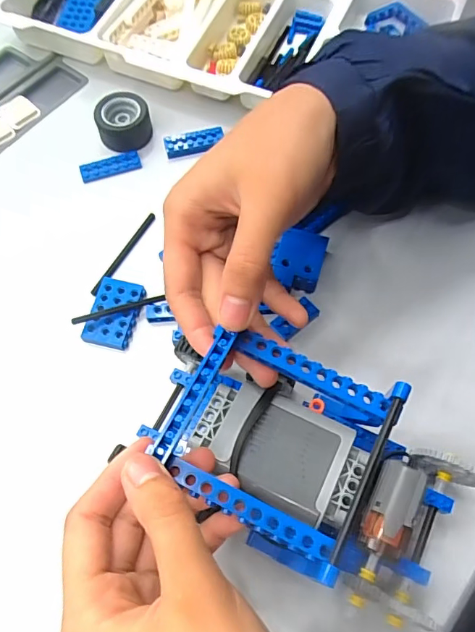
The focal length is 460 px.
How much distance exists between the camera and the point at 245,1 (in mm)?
437

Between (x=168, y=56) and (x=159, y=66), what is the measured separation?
0.043ft

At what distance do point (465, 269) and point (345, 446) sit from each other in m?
0.187

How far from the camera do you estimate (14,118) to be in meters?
0.399

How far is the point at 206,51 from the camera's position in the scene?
1.349 ft

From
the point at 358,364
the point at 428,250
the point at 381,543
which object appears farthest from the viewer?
the point at 428,250

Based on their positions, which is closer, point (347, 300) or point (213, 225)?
point (213, 225)

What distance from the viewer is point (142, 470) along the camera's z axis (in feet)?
0.568

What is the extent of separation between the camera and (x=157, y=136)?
1.277 ft

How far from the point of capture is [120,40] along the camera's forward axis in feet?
1.341

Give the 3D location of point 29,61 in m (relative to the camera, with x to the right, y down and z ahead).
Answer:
(-0.188, -0.224, 0.432)

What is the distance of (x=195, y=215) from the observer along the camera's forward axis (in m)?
0.222

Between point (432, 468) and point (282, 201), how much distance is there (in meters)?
0.167

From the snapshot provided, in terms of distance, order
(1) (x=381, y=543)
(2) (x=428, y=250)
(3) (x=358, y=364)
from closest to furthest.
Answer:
(1) (x=381, y=543)
(3) (x=358, y=364)
(2) (x=428, y=250)

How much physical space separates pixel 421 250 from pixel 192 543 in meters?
0.277

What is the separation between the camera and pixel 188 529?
0.502ft

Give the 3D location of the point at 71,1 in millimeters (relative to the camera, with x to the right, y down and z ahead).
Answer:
(-155, -288, 454)

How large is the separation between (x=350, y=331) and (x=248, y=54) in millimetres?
255

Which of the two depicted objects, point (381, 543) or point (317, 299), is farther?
point (317, 299)

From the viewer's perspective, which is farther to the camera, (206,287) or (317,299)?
(317,299)

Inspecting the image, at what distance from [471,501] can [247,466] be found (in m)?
0.144

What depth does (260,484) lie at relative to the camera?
216 mm

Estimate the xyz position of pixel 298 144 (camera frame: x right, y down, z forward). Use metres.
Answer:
(0.026, -0.072, 0.208)
